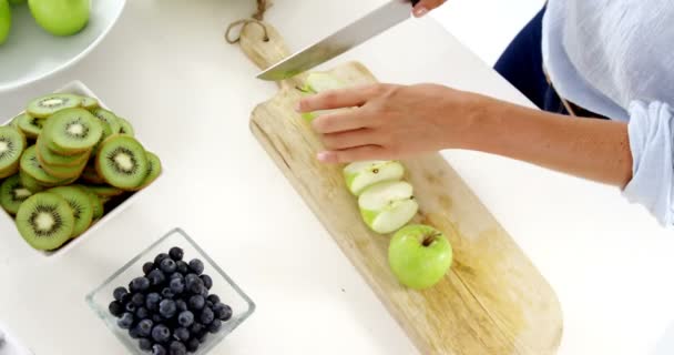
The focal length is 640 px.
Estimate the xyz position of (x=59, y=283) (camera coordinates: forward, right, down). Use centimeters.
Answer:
(88, -38, 14)

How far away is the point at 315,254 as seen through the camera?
3.16 feet

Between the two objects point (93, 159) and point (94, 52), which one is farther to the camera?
point (94, 52)

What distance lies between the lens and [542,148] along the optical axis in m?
0.83

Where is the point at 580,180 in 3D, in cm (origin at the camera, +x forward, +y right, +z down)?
(107, 41, 0)

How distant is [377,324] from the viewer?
0.93m

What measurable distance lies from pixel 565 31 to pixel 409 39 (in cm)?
29

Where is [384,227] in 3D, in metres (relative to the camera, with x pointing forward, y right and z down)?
(0.95, 0.07, 0.07)

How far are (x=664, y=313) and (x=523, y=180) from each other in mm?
292

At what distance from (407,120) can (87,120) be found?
432 millimetres

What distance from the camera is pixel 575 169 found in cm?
82

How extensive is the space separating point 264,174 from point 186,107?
17 cm

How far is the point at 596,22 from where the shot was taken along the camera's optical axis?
34.8 inches

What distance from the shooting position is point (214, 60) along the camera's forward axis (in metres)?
1.09

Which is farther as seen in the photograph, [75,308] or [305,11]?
[305,11]

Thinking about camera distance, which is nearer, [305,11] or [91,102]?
[91,102]

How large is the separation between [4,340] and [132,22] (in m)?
0.57

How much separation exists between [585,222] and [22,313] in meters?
0.85

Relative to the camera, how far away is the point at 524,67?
1.24m

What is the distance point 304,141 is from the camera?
103 centimetres

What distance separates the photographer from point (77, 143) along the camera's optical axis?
0.80m
